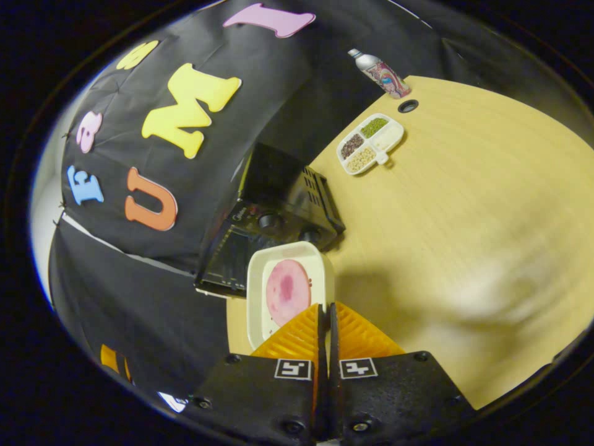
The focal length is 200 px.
depth of the spot at pixel (x=434, y=94) ... 24.9 cm
lens-to-white tray near (x=257, y=291) distance ... 22.8 cm
distance the oven near (x=282, y=207) to the spot at pixel (x=435, y=157) ... 25.0 cm
true distance the white tray near (x=257, y=291) to the spot at pixel (x=435, y=339) ... 22.6 cm
the oven near (x=282, y=207) z distance from camera ... 27.8 cm
the spot at pixel (x=232, y=212) z-depth ... 26.2 cm
camera depth of the spot at pixel (x=435, y=157) ... 23.0 cm
the spot at pixel (x=454, y=160) distance from viewpoint ... 19.9 cm
